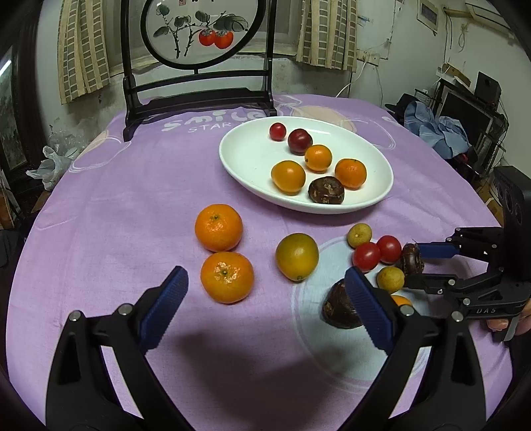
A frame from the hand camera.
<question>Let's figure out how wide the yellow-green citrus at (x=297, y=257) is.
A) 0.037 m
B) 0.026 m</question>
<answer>A</answer>
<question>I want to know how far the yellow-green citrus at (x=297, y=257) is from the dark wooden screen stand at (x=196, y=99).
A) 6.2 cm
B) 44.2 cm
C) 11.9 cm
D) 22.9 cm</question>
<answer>B</answer>
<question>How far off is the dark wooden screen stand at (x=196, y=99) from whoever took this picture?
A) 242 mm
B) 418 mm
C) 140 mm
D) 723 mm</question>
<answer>B</answer>
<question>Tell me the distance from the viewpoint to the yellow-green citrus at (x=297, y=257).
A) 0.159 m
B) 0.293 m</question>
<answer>A</answer>
